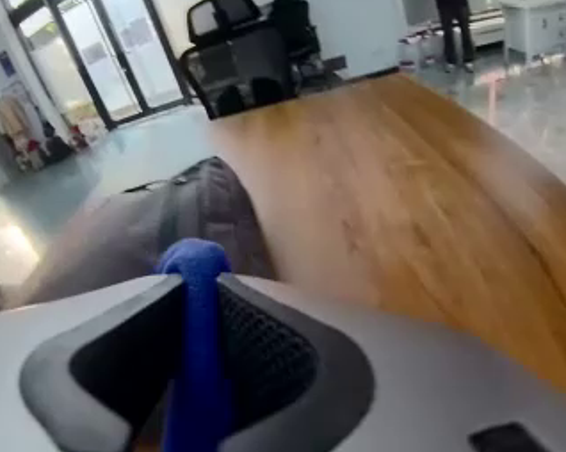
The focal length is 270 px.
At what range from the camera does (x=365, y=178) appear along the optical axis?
0.490 metres

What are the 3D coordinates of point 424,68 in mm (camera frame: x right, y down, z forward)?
(1904, -1800, 3011)

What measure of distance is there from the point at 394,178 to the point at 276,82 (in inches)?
34.48

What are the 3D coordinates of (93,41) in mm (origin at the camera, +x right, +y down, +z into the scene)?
(-2813, -2739, 2735)

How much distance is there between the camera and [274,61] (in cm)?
106.5

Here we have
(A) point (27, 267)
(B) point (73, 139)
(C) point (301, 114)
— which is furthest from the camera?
(B) point (73, 139)

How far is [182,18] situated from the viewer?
9.198ft

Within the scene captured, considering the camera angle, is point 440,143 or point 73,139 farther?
point 73,139

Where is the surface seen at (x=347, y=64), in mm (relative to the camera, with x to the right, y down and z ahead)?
(985, -2057, 3263)

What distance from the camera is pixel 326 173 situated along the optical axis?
52.5cm

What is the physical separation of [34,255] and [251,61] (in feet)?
7.581

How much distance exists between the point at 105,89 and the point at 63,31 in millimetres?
1255

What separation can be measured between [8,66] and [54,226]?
11.524 ft

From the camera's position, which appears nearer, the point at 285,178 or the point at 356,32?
the point at 285,178

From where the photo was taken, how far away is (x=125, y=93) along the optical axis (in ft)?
11.209

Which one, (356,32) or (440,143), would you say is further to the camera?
(356,32)

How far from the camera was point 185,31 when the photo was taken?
115.47 inches

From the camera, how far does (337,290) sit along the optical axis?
1.168 ft

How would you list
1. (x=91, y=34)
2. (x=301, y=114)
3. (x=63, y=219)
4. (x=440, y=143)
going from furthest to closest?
1. (x=91, y=34)
2. (x=63, y=219)
3. (x=301, y=114)
4. (x=440, y=143)

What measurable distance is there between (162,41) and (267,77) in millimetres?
3128

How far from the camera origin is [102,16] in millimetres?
2509

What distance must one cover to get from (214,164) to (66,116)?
5.054 meters

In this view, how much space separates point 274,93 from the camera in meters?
1.139
